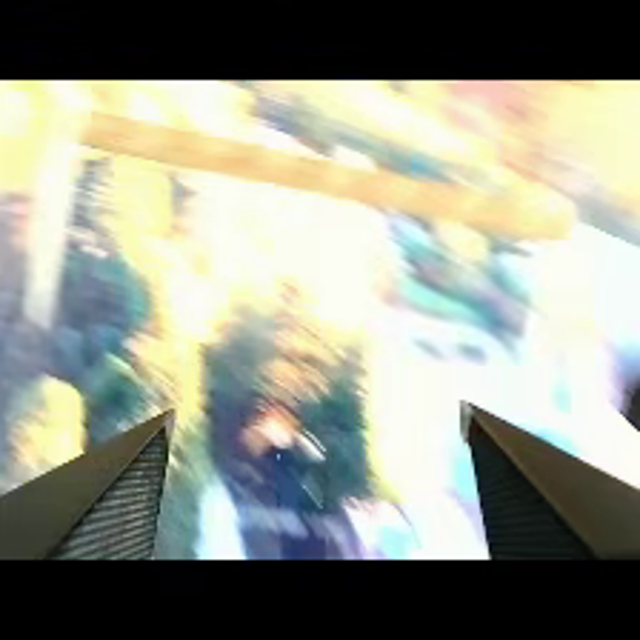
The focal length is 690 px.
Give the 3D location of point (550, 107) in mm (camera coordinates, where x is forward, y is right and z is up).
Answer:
(431, 158, 141)

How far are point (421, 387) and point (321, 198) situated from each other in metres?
0.130

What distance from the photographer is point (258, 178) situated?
42.3 cm

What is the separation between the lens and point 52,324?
395 mm

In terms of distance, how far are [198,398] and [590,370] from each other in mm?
233

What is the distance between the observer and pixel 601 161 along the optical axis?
1.397 ft

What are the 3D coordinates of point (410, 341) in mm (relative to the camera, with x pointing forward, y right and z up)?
(412, 67, -6)

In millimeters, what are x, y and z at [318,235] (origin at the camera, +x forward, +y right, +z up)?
(419, 12, 58)

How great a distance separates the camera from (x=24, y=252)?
406 millimetres

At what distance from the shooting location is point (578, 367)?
412 millimetres

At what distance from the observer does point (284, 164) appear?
0.424m

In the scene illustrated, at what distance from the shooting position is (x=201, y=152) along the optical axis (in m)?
0.424

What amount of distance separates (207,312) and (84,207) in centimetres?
10.0

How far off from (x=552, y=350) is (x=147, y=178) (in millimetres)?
268

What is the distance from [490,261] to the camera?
419mm

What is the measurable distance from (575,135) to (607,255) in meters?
0.078

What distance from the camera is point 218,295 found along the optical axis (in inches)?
16.16

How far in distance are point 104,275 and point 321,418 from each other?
0.154 m
